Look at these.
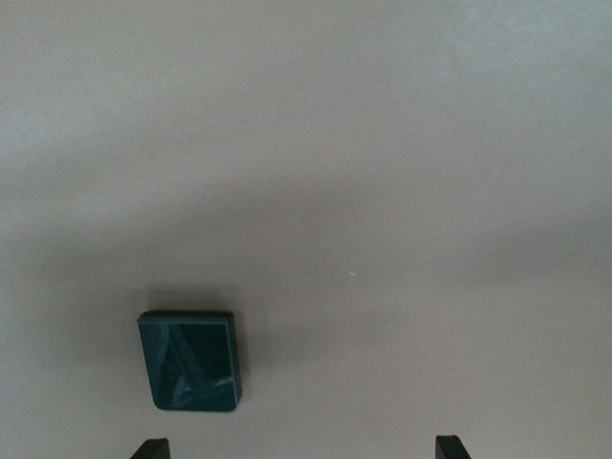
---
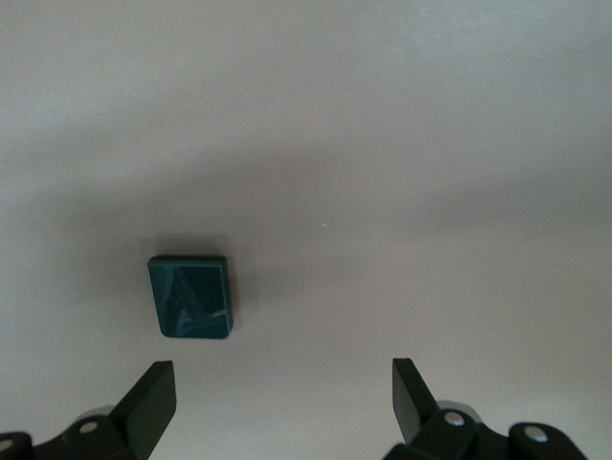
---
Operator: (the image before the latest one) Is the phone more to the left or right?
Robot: Left
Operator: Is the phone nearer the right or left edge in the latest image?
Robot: Left
